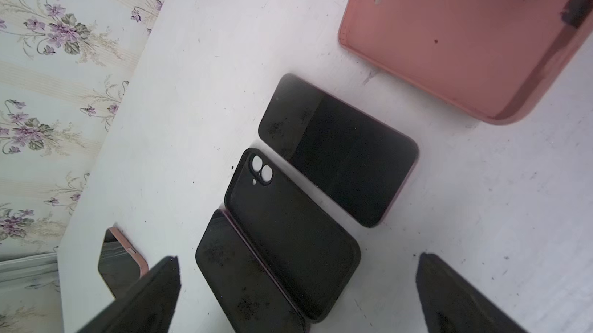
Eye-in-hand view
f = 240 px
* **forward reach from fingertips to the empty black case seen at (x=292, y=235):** 3.8 inches
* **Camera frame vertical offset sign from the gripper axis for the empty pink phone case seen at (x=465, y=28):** Up
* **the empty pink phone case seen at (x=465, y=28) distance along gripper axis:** 4.1 inches
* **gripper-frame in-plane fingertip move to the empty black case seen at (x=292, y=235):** 0.3 inches left, then 3.7 inches down
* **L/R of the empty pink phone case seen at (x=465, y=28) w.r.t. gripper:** Right
